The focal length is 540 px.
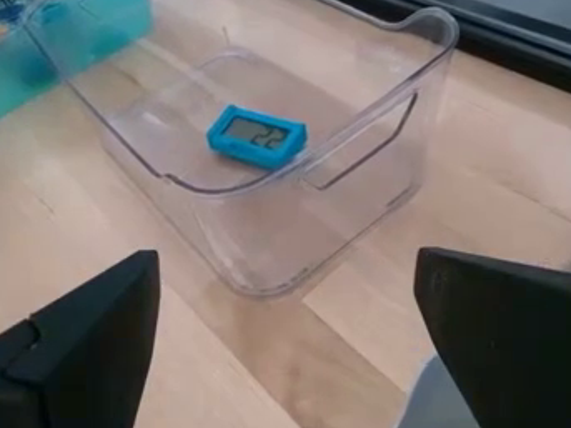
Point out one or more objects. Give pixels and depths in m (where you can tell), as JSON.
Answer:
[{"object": "blue rectangle", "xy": [258, 135], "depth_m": 0.380}, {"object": "clear tray", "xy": [380, 135]}]

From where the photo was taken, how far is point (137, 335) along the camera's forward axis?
90mm

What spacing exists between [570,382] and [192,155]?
0.35m

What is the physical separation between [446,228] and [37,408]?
29.8cm

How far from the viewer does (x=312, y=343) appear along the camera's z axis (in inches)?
11.54

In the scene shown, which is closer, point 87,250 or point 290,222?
point 290,222

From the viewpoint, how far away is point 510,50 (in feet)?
1.33

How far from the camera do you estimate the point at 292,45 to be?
0.47 metres

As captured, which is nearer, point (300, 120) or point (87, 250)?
point (87, 250)

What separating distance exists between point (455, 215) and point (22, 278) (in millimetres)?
276

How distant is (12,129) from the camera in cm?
44.8

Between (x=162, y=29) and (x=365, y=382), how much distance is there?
39.0cm

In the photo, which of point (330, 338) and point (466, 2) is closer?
point (330, 338)

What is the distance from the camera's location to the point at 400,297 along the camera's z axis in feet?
1.00

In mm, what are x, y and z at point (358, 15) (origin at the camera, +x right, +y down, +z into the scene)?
(65, -177, 481)

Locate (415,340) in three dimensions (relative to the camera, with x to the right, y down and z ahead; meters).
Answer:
(0.066, 0.065, 0.288)

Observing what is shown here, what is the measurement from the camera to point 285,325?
30.2 cm

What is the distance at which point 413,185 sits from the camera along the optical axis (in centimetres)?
35.2
